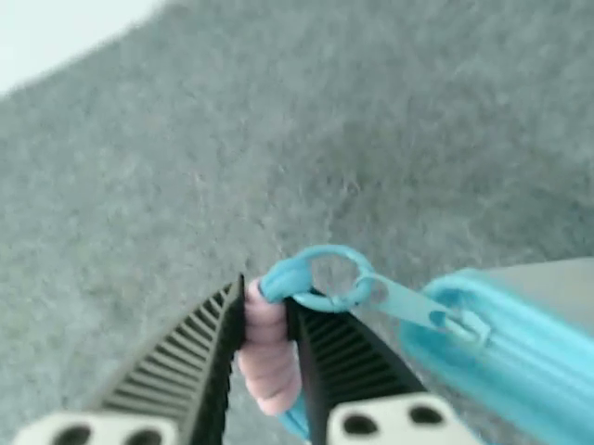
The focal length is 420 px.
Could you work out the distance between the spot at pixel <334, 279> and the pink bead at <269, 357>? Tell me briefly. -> ~13.8 centimeters
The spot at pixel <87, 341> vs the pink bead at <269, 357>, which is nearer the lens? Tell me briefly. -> Going with the pink bead at <269, 357>.
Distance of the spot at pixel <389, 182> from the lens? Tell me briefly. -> Roughly 26.8 centimeters from the viewpoint.
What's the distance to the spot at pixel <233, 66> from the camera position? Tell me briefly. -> That's 28.3 centimeters.
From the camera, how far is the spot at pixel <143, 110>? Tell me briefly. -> Maybe 29.0 centimeters.
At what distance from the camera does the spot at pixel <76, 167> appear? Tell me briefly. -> It's about 29.1 centimeters away.
